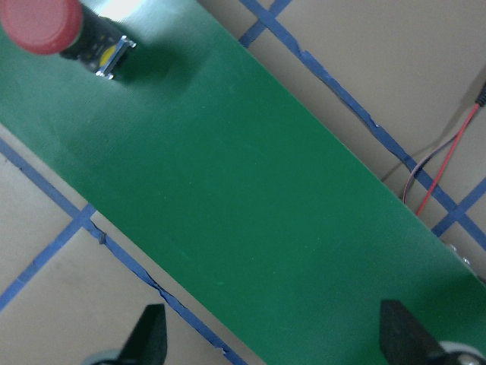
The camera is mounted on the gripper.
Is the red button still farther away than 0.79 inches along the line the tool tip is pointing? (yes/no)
yes
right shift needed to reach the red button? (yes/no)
no
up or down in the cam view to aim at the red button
up
